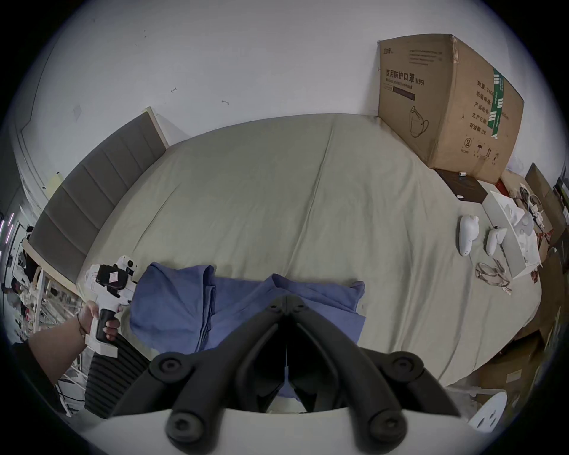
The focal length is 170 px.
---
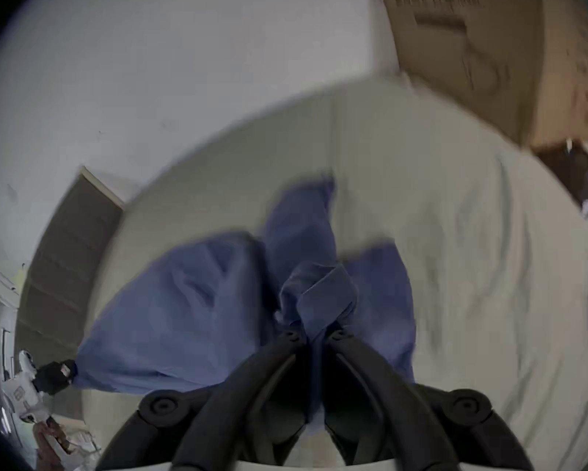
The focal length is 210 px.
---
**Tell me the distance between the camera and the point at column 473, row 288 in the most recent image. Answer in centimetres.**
14.1 centimeters

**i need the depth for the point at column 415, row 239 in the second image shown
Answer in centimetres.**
19.1 centimeters

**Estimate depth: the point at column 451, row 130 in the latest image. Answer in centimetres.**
24.4 centimeters

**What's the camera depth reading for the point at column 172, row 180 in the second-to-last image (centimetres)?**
58.7 centimeters

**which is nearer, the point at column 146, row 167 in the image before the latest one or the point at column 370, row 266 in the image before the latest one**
The point at column 370, row 266 in the image before the latest one

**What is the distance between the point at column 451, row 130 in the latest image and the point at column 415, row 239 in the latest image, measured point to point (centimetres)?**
22.3 centimeters

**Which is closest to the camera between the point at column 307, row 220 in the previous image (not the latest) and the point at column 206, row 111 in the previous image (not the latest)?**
The point at column 307, row 220 in the previous image (not the latest)

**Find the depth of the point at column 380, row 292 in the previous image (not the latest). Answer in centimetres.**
23.5 centimeters

